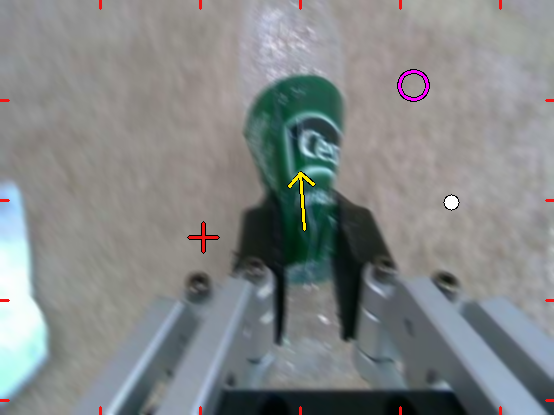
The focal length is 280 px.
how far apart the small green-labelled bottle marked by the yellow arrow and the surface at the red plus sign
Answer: around 9.7 cm
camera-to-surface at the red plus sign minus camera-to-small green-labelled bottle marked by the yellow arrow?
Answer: around 7.5 cm
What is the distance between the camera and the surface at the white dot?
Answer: around 20.8 cm
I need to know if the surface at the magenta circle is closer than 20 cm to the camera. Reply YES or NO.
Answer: NO
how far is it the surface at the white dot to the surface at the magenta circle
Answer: around 8.1 cm
